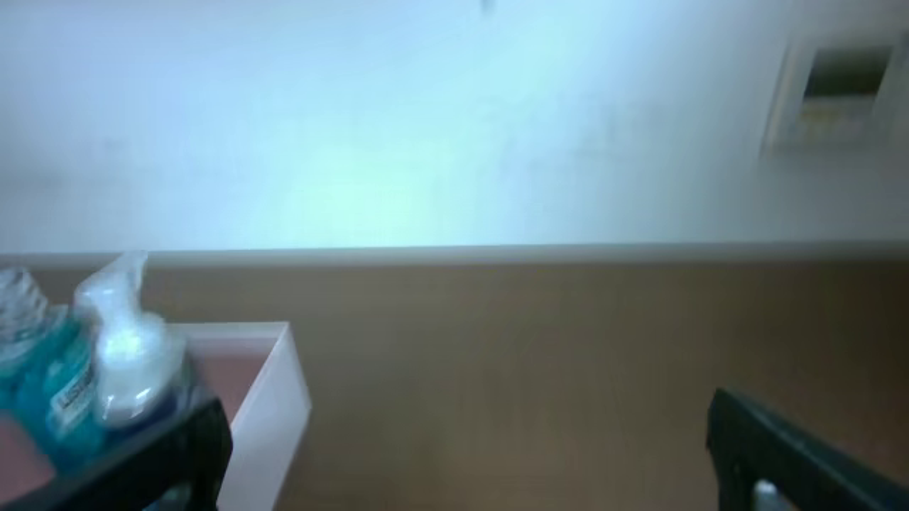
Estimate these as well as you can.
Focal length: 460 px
From the end effector fingertips to the teal Listerine mouthwash bottle located at (46, 348) it is 33.7 cm.
